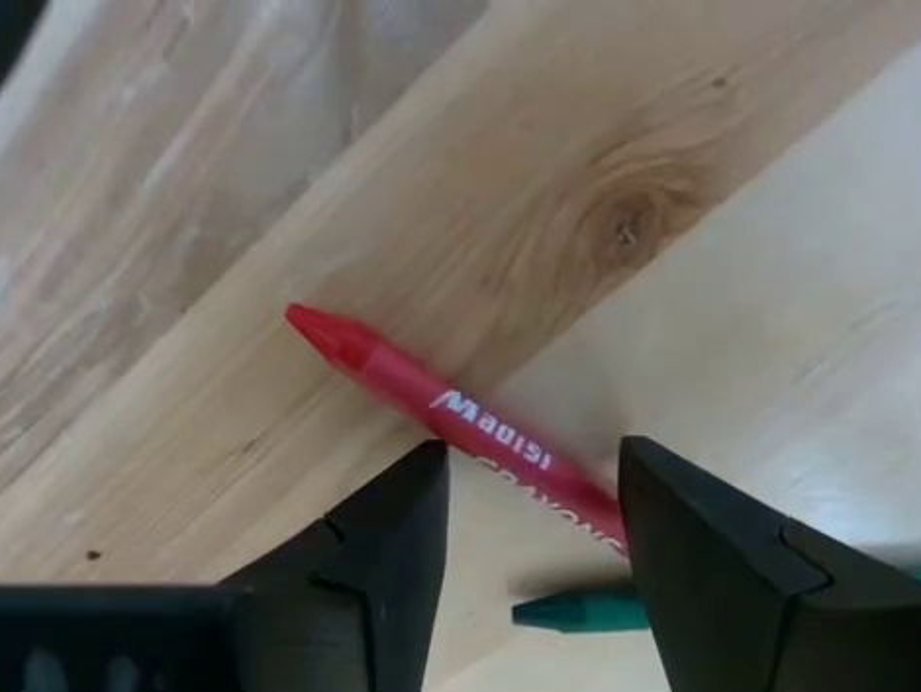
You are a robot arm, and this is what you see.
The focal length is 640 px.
> To touch the green crayon at (584, 612) and then the red crayon at (437, 406), should the gripper travel to the left or right?
left
> Suppose the green crayon at (584, 612) stays put and the red crayon at (437, 406) gets nudged toward it. Seen from the camera, does the red crayon at (437, 406) slide right or left?
right
